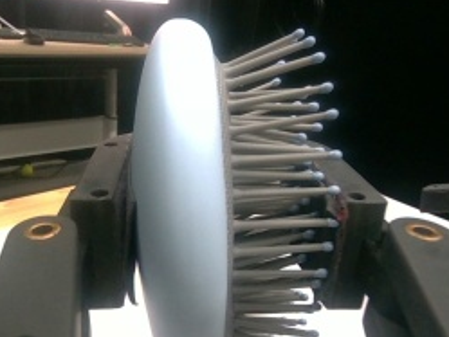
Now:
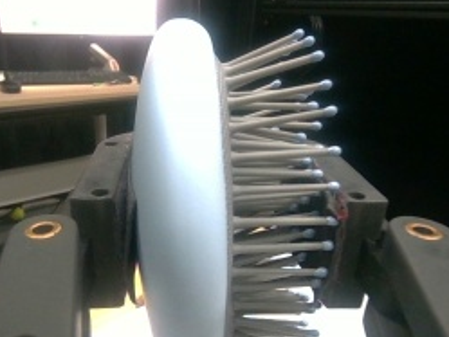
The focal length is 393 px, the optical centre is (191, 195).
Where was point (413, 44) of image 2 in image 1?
[403, 20]
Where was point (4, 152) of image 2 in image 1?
[20, 106]
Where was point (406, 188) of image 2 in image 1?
[389, 152]
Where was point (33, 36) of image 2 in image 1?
out of view
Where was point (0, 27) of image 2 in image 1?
out of view
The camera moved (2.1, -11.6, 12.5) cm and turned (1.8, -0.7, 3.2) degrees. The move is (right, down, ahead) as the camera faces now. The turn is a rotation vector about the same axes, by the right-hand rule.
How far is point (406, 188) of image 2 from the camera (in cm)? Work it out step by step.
Match in image 1: (389, 152)
Lens distortion: small
Corrected for the turn = (389, 152) rotated by (-1.8, 0.7, -3.2) degrees = (392, 153)
Parallax in y = 153 - 188 = -35 px
Pixels from centre = 153 - 195 = -42 px
Depth = (focal length × move down - pixels from centre × move ahead) / parallax = (393 × (-11.6) - (-42) × 12.5) / (-35) = (-4558.8 - (-525)) / (-35) = -4033.8 / (-35) = 115.3 cm
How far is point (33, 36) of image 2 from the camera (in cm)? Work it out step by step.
Match in image 1: out of view, so can't triangulate
Estimated depth ≈ 143.9 cm
